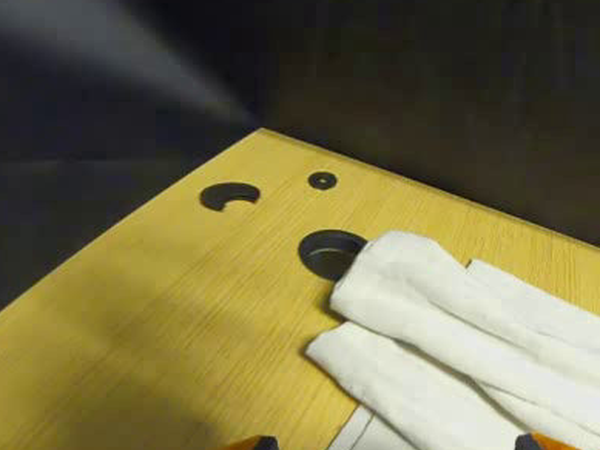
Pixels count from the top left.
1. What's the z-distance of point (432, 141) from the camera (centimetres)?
33
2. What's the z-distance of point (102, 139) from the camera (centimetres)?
40
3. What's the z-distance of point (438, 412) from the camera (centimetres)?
23
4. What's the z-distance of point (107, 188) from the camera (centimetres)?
42
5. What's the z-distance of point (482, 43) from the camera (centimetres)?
25
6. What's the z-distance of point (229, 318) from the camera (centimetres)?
28
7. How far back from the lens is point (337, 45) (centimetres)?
30
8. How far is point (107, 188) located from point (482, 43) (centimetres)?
33
